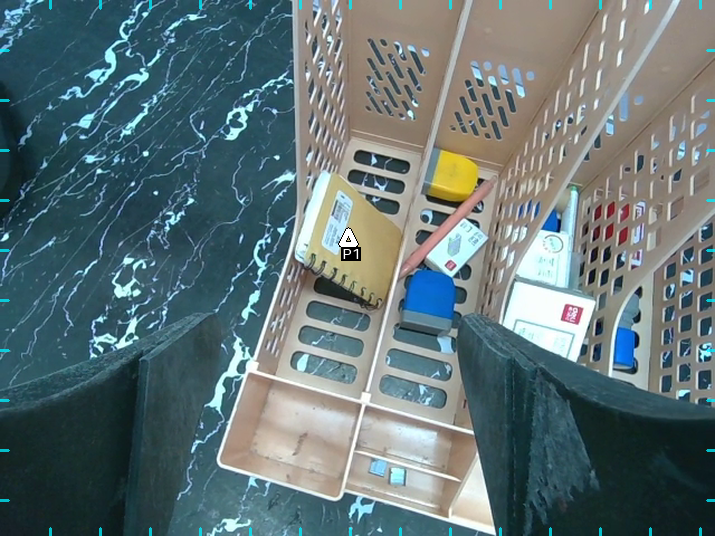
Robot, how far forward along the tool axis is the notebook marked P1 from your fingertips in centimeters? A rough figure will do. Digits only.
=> 17
